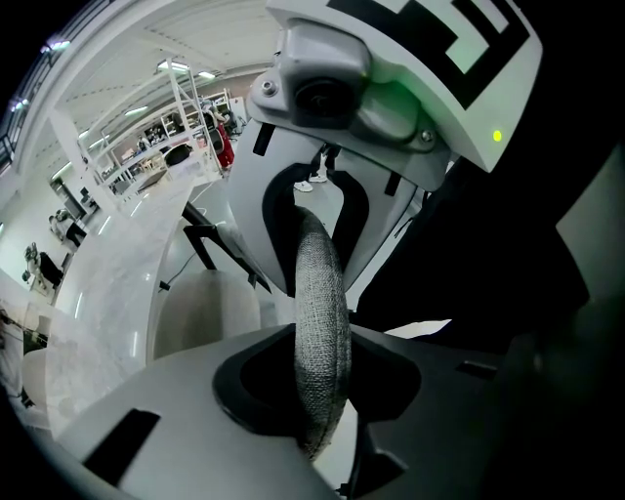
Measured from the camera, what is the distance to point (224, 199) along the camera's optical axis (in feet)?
4.80

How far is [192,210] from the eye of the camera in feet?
1.13

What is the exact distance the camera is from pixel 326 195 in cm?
148.1

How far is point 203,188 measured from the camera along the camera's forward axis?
1.64m

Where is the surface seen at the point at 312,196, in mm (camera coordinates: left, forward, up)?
(-8, 1469, 569)

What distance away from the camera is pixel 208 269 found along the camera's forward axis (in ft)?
1.62

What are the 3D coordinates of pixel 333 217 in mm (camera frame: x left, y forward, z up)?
(-191, 1293, 309)

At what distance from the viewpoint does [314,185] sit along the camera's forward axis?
1.61m

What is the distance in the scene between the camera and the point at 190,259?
0.99m

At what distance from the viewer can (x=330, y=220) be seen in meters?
1.27

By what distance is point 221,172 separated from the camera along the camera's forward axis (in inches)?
85.47

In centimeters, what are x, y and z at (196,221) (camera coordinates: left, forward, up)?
(33.9, 36.5, 9.0)
